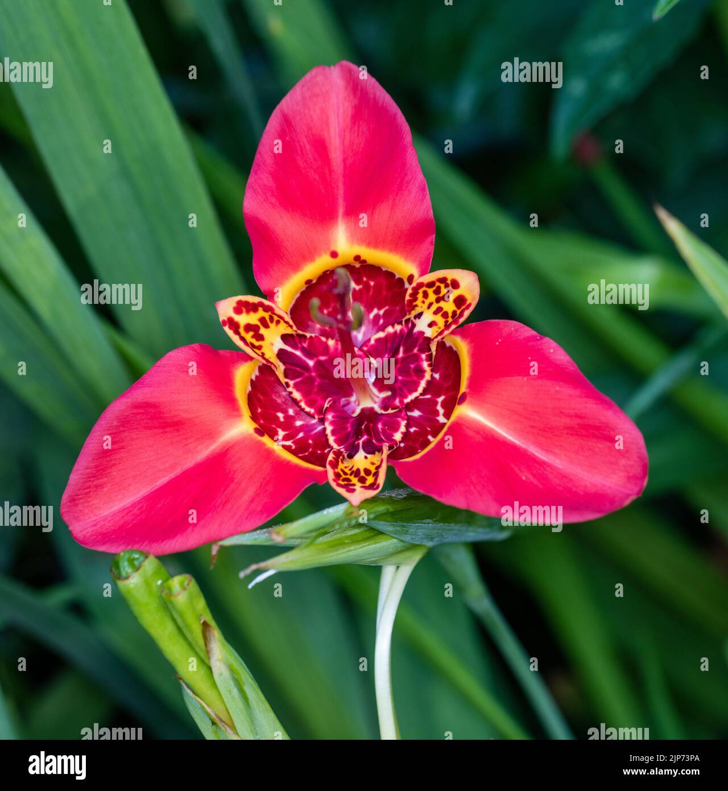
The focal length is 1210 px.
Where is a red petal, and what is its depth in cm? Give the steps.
Pixel: (180, 461)
Edges: (63, 518), (253, 423)
Apparent size = sqrt((253 - 63)^2 + (518 - 423)^2) = 212 px
Physical size: about 4.5 cm
Depth = focal length * physical size / apparent size = 1210 * 4.5 / 212 = 25.7 cm
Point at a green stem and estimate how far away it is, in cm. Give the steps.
Pixel: (501, 635)
Edges: (447, 545), (565, 738)
Apparent size = sqrt((565 - 447)^2 + (738 - 545)^2) = 226 px
Physical size: about 5.3 cm
Depth = focal length * physical size / apparent size = 1210 * 5.3 / 226 = 28.4 cm
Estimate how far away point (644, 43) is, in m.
0.350
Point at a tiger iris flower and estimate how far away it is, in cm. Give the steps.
Pixel: (346, 363)
Edges: (97, 422), (547, 340)
Apparent size = sqrt((547 - 97)^2 + (422 - 340)^2) = 457 px
Physical size: about 10.0 cm
Depth = focal length * physical size / apparent size = 1210 * 10.0 / 457 = 26.5 cm
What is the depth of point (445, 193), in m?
0.351
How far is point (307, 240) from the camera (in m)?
0.275
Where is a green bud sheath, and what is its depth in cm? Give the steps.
Pixel: (162, 624)
Edges: (121, 553), (227, 724)
Apparent size = sqrt((227 - 121)^2 + (724 - 553)^2) = 201 px
Physical size: about 4.0 cm
Depth = focal length * physical size / apparent size = 1210 * 4.0 / 201 = 24.1 cm
